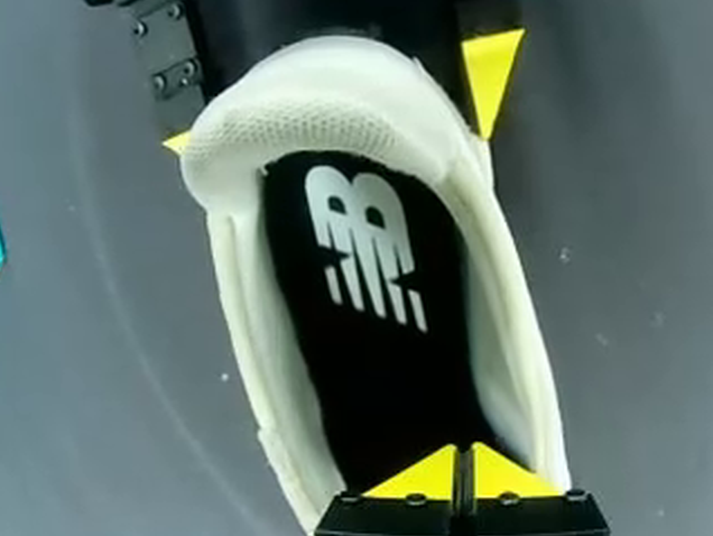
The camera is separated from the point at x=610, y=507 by 8.4 inches.
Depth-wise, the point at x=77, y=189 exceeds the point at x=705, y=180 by 1.3 inches.
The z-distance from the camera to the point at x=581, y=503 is 3.0 inches.
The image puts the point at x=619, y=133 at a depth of 6.6 inches.
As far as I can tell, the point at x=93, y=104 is 7.4 inches from the camera.
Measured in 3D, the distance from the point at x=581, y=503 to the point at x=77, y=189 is 9.2 inches.
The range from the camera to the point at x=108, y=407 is 8.9 inches.
